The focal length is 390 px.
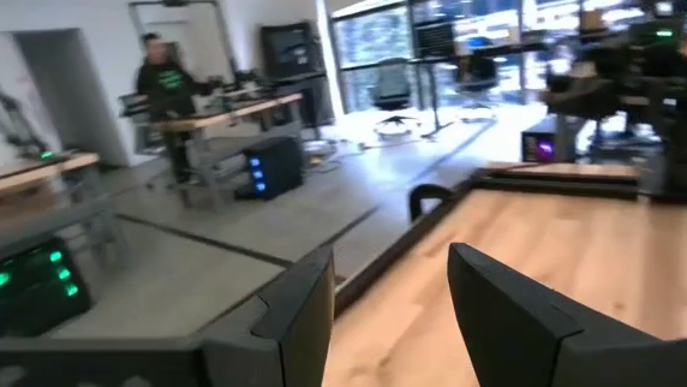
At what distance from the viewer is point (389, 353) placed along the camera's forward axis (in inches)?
17.54

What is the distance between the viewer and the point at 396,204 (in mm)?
2991

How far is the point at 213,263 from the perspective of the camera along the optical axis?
257.0 cm

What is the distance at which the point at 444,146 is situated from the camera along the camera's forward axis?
13.887 feet

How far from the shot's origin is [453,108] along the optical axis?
5.108m

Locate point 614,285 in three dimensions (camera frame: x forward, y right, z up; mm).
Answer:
(480, 343, -117)

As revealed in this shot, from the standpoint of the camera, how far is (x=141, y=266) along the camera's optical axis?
8.939 feet

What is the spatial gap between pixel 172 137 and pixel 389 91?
2927 mm

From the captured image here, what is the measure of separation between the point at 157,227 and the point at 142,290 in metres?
1.104

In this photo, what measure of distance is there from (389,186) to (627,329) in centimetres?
334.8

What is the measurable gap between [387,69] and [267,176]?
8.512 feet

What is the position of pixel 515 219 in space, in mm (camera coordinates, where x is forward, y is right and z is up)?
(690, 310, -46)

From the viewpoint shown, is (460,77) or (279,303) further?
(460,77)

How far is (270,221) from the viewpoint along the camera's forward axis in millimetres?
3115

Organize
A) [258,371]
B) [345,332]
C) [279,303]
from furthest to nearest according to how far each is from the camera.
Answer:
[345,332] → [279,303] → [258,371]

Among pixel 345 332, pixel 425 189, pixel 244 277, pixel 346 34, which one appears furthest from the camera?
pixel 346 34

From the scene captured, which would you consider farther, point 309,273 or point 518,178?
point 518,178

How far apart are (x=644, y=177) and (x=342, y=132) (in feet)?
16.143

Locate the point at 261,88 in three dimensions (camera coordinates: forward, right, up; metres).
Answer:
(3.788, -0.795, 1.018)

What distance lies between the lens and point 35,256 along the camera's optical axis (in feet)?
7.029

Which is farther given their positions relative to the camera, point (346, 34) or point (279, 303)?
point (346, 34)

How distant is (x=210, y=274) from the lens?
8.038ft

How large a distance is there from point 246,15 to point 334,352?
526.8 cm
